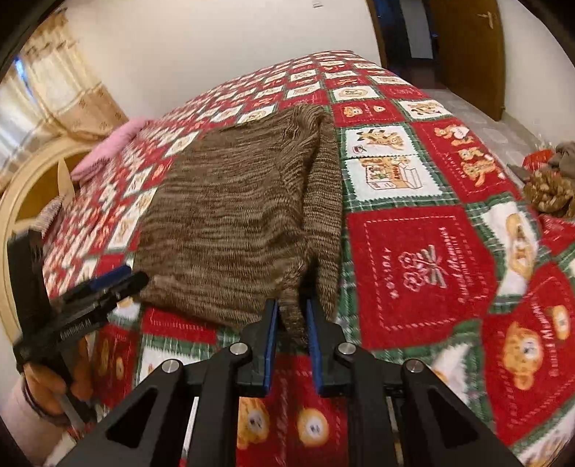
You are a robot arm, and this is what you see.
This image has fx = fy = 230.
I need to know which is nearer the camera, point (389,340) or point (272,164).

point (389,340)

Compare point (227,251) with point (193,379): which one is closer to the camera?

point (193,379)

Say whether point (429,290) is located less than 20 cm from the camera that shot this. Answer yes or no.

yes

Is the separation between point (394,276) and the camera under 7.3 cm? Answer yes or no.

no

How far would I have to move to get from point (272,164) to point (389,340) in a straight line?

16.9 cm

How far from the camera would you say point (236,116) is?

44.0 cm

